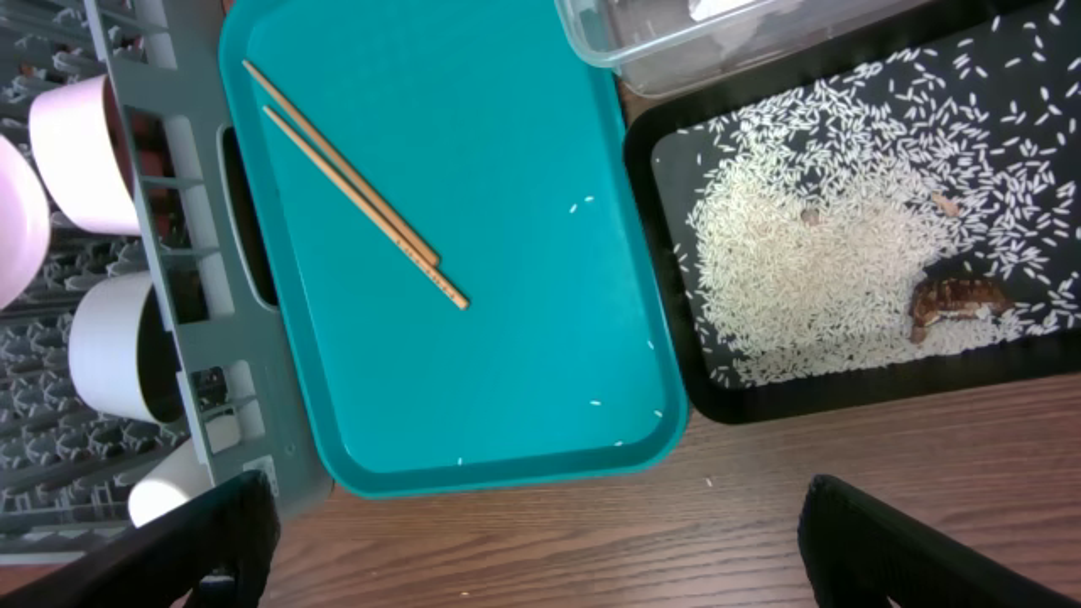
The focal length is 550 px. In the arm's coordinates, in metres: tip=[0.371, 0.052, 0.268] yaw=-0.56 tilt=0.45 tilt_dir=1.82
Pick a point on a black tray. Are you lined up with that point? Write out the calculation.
Black tray: pixel (1034, 357)
Going straight down, the gripper lands at: (675, 308)
Error right in the image ≈ 0.181 m
Error up in the image ≈ -0.015 m
Image right, in the arm's axes = (cos(yaw), sin(yaw)) = (cos(-0.56), sin(-0.56)) = (0.847, -0.531)
Image up, in the arm's axes = (-sin(yaw), cos(yaw)) = (0.531, 0.847)
Move = error right × image right + error up × image up = 0.181 × (0.847, -0.531) + (-0.015) × (0.531, 0.847) = (0.145, -0.109) m
Target = tip + move = (0.371, 0.052) + (0.145, -0.109) = (0.516, -0.057) m
Distance to move = √(0.145² + (-0.109)²) = 0.181 m
Lined up (within 0.02 m)? 0.181 ≥ 0.02, so no
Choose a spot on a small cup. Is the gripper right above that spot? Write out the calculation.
Small cup: pixel (122, 352)
Going straight down, the gripper lands at: (675, 308)
Error right in the image ≈ -0.337 m
Error up in the image ≈ -0.031 m
Image right, in the arm's axes = (cos(yaw), sin(yaw)) = (cos(-0.56), sin(-0.56)) = (0.847, -0.531)
Image up, in the arm's axes = (-sin(yaw), cos(yaw)) = (0.531, 0.847)
Move = error right × image right + error up × image up = -0.337 × (0.847, -0.531) + (-0.031) × (0.531, 0.847) = (-0.302, 0.153) m
Target = tip + move = (0.371, 0.052) + (-0.302, 0.153) = (0.069, 0.205) m
Distance to move = √((-0.302)² + 0.153²) = 0.339 m
Lined up (within 0.02 m)? 0.339 ≥ 0.02, so no
